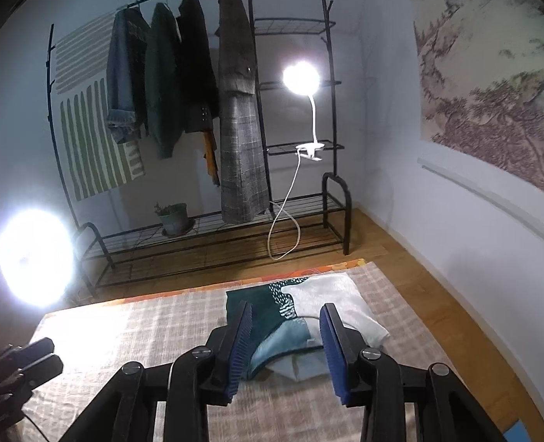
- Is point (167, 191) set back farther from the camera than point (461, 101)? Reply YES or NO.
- YES
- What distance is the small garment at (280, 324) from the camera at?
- 40.3 centimetres
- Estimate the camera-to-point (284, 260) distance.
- 123.1 centimetres
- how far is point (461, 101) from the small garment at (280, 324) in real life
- 97.3 centimetres
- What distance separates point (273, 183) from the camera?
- 157.2 centimetres
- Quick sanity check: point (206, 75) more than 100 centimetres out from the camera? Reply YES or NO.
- NO
